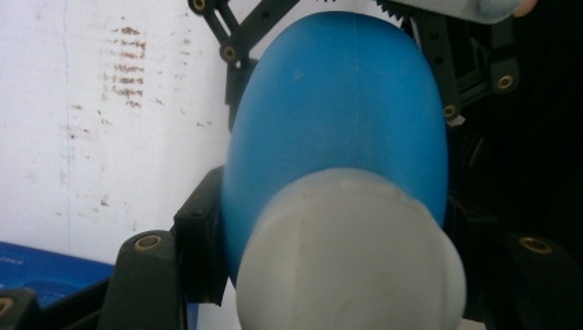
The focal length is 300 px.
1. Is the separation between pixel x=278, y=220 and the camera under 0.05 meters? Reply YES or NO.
NO
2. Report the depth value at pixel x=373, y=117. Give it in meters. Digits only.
0.071
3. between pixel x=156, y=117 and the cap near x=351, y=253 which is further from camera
pixel x=156, y=117
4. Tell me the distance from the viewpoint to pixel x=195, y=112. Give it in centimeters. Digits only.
30.9
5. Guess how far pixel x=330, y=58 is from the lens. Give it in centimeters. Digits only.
7.4
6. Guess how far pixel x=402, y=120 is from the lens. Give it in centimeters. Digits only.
7.2
